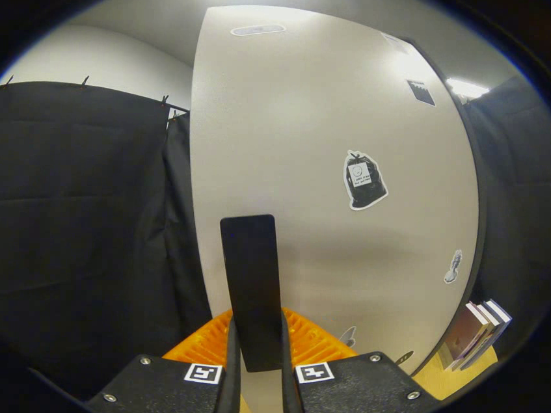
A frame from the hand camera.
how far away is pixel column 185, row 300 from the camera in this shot 39.3 centimetres
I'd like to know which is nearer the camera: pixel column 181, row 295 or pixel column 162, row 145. pixel column 181, row 295
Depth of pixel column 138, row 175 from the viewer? 41.1 centimetres
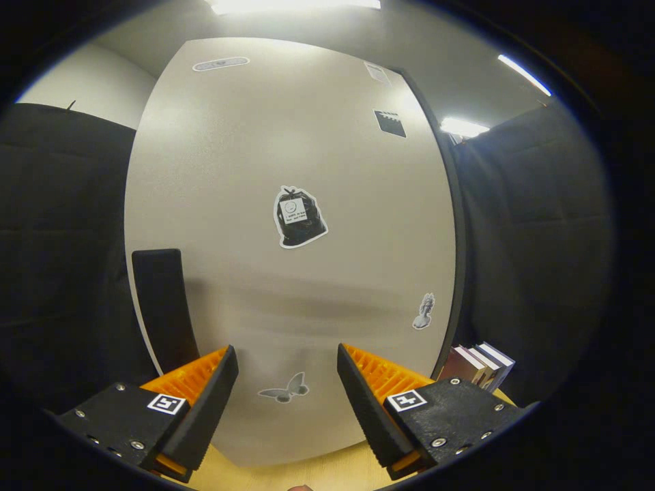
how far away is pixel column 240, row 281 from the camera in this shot 14.2 centimetres
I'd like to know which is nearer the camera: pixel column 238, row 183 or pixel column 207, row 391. pixel column 207, row 391
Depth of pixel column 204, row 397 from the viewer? 6.6 centimetres
